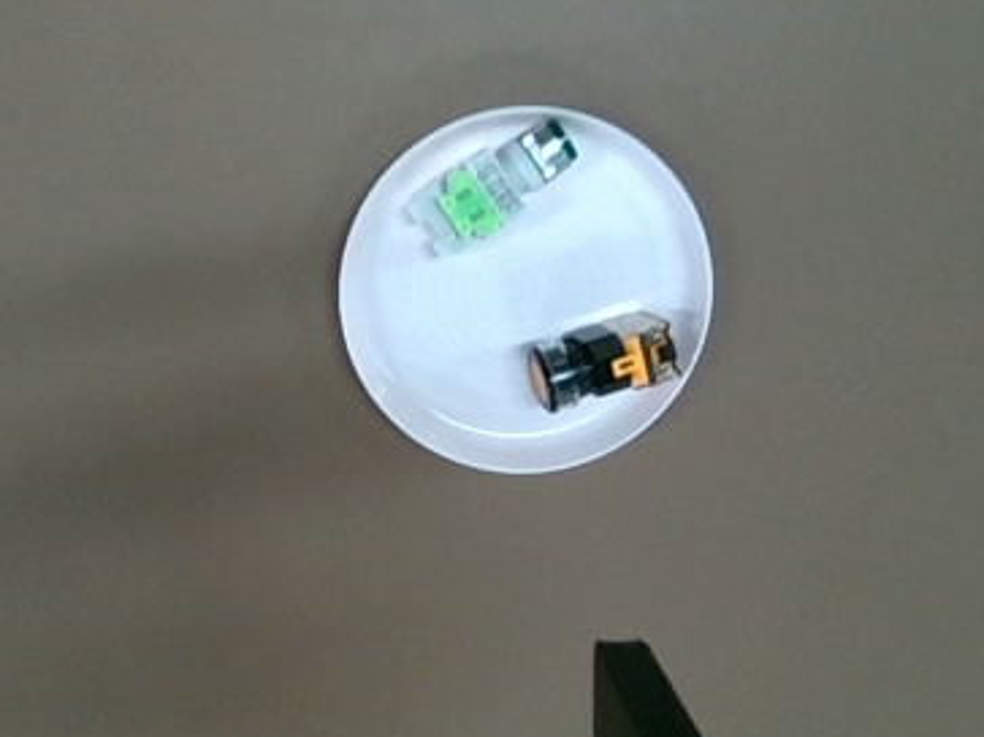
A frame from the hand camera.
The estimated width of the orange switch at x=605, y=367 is 3.5 centimetres.
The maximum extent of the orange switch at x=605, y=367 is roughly 7.0 centimetres.
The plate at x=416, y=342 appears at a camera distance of 54.3 centimetres.
